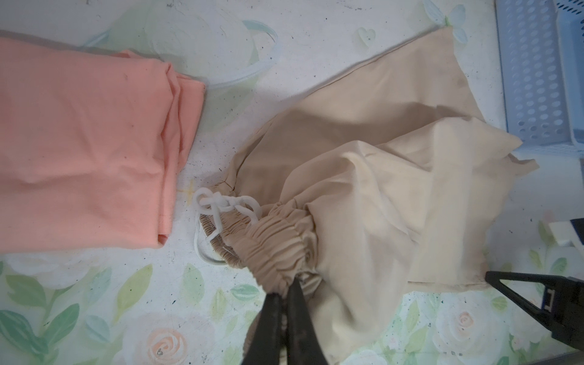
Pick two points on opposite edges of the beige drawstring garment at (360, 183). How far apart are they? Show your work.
Actual size ≈ 33.3 cm
Edges: (306, 97), (428, 291)
Size in the image = sqrt((428 - 306)^2 + (291 - 97)^2) = 229 px
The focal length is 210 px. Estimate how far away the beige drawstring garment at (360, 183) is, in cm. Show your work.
Depth = focal length * actual size / size in the image = 210 * 33.3 / 229 = 30.5 cm
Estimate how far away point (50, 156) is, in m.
0.22
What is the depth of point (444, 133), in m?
0.26
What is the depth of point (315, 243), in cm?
10.7
